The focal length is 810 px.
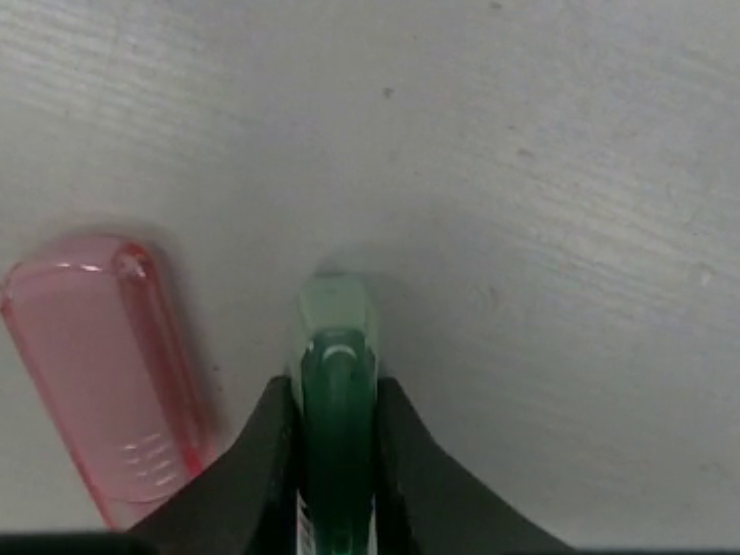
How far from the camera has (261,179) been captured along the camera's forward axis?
0.132 metres

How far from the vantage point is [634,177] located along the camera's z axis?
0.129 meters

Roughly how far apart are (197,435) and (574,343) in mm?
71

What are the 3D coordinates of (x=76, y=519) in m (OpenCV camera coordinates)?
(-0.061, 0.050, 0.165)

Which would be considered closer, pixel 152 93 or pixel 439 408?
pixel 152 93

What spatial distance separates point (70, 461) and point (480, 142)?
3.99 inches

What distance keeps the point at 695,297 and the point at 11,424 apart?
129 millimetres

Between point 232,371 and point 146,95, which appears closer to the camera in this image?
point 146,95

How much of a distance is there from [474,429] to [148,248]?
0.068 meters

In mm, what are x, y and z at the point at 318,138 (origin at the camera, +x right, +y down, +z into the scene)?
(-8, -22, 129)

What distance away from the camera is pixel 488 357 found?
5.70 inches

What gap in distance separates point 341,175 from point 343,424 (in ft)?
0.131

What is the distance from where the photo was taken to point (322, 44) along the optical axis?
0.122 meters

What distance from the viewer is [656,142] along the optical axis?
127mm

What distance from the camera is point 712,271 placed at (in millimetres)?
136

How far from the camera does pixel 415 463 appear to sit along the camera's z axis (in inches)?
4.09

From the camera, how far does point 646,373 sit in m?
0.145

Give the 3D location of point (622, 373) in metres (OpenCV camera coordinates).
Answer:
(0.045, 0.017, 0.145)

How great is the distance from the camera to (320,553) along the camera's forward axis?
0.418 ft

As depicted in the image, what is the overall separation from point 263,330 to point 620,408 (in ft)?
0.218
